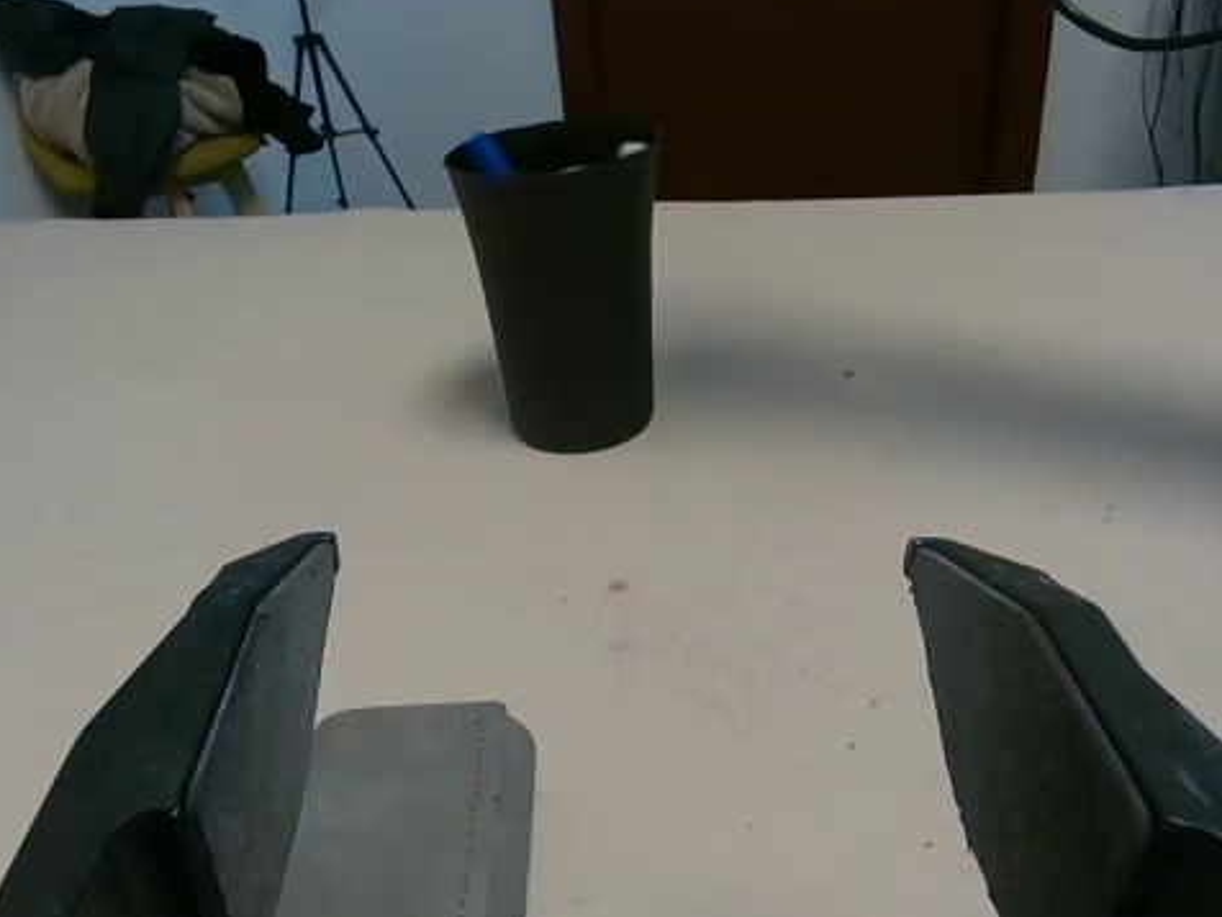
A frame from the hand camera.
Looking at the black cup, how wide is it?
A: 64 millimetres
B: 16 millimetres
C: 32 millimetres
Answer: A
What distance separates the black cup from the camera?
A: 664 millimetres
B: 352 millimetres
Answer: B
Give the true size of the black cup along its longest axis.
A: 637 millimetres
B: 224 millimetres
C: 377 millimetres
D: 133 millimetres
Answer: D
